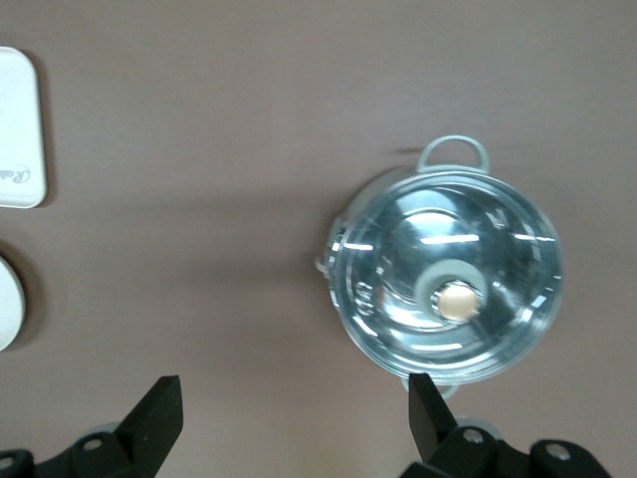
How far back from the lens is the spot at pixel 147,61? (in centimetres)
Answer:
about 51.7 centimetres
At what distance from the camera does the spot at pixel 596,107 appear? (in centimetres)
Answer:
about 48.4 centimetres
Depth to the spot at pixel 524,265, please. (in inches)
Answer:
about 16.4 inches
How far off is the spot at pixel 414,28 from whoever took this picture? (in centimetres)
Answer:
about 48.1 centimetres
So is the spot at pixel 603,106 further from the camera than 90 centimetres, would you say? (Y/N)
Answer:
N
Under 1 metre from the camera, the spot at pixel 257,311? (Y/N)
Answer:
Y
